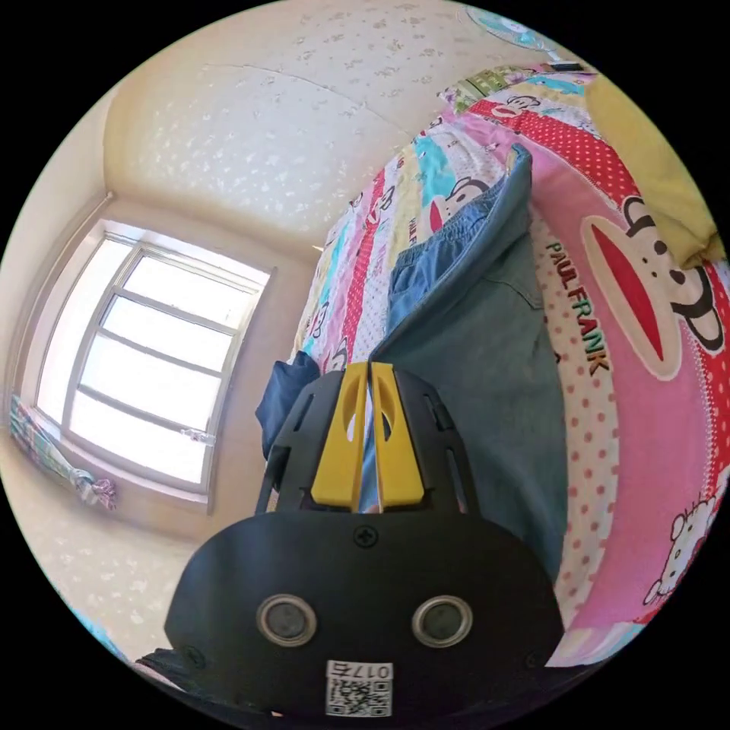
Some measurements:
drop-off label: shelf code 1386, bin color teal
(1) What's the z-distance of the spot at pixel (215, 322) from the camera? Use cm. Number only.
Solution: 147.0
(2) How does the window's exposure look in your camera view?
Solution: Overexposed, bright white panes
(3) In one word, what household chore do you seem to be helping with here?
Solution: Laundry
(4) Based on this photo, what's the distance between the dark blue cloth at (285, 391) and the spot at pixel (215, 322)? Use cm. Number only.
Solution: 140.0
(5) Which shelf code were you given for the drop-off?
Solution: Shelf code 1386
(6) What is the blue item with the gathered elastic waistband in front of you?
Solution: A pair of denim bottoms
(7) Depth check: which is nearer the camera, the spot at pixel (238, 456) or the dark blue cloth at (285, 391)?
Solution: dark blue cloth at (285, 391)
